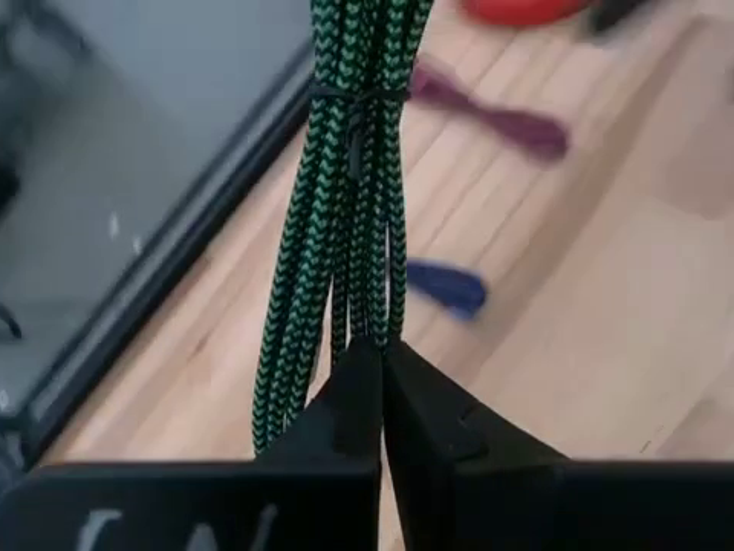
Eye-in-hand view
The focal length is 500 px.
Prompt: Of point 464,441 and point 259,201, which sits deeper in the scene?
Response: Point 259,201.

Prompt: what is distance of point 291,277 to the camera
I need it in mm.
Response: 106 millimeters.

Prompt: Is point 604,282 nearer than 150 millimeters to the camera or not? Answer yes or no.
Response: No.

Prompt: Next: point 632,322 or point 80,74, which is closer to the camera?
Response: Point 632,322.

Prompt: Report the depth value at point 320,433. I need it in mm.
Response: 65 millimeters.

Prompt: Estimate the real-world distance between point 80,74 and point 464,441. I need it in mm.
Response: 2813 millimeters.

